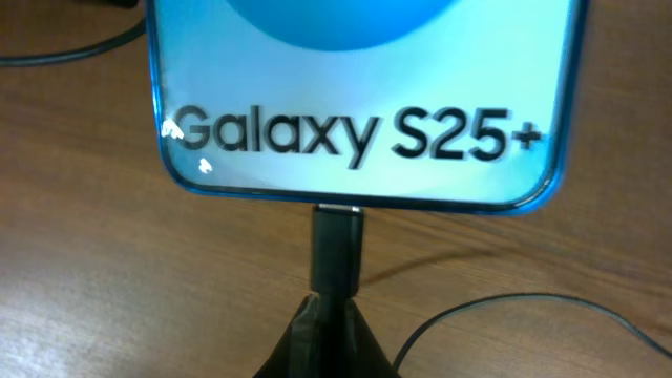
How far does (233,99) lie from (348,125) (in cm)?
2.3

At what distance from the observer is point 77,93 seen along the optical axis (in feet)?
1.210

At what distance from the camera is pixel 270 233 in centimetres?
31.8

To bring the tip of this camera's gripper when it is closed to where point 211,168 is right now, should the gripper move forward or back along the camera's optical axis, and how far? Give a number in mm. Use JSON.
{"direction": "back", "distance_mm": 25}

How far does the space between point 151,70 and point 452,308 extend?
29.3cm

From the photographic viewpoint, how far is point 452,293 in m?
0.295

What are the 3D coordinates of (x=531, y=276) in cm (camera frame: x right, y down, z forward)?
(17.2, 7.7, 29.4)

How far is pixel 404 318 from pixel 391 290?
26 millimetres

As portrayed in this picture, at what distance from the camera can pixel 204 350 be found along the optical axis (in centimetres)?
29.9

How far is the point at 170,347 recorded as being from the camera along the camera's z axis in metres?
0.302

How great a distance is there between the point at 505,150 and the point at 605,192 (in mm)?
329

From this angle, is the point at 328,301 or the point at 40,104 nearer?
the point at 328,301

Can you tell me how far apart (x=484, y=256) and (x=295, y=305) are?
17.3 cm

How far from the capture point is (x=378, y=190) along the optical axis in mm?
64

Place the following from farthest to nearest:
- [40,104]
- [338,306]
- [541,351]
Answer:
[40,104] → [541,351] → [338,306]

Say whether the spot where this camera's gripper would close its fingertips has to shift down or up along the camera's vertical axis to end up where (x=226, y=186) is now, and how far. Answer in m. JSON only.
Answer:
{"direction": "up", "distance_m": 0.035}

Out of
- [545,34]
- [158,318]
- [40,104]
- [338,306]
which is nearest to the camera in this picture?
[545,34]

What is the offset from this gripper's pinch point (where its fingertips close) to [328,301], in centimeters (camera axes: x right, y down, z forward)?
(-0.1, -0.8, -1.4)

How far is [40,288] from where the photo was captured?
32.2cm

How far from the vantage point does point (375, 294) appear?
0.983 ft

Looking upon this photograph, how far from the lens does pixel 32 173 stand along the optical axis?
1.150ft

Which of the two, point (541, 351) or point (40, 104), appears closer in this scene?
point (541, 351)

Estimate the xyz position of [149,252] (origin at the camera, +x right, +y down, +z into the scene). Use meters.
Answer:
(-0.175, 0.061, 0.323)

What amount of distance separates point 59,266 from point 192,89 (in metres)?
0.364

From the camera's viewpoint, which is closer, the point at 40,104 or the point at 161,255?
the point at 161,255

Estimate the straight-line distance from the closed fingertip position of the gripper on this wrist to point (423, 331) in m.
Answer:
0.228

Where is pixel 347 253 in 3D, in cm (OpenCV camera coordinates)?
(0.3, 1.5, 7.7)
